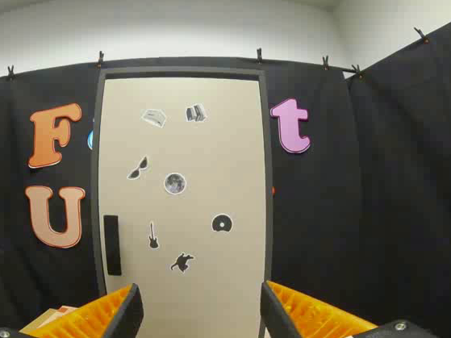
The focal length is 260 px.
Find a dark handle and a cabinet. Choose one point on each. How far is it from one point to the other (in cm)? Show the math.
Dark handle: at (112, 244), depth ~ 48.9 cm
Cabinet: at (182, 216), depth ~ 51.9 cm
Difference across the image ~ 15.2 cm
Depth difference = 51.9 - 48.9 = 3.0 cm
Straight-line distance = sqrt(difference across the image**2 + depth difference**2) = sqrt(15.2**2 + 3.0**2) = 15.5 cm
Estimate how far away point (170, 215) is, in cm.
51.7
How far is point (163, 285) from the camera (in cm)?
50.7
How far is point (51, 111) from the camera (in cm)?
101.4
